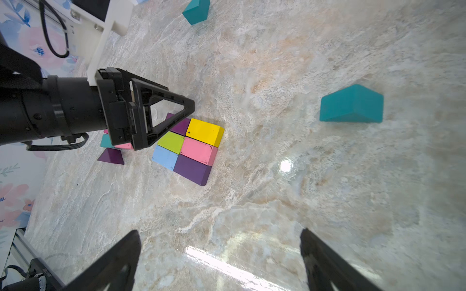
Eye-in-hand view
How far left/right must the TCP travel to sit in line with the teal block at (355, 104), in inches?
5.3 right
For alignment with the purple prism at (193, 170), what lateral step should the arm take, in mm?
48 left
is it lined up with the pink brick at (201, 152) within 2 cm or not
No
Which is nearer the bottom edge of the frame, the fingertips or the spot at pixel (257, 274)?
The spot at pixel (257, 274)
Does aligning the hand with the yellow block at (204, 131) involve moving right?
No
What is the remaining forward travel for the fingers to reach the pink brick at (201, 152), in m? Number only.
0.162
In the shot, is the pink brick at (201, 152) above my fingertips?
Yes
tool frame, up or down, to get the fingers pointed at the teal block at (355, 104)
up
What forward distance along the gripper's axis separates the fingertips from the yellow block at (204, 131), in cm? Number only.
18.1
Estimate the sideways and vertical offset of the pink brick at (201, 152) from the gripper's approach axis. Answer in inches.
1.4 left and 1.4 down
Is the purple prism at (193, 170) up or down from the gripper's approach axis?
down
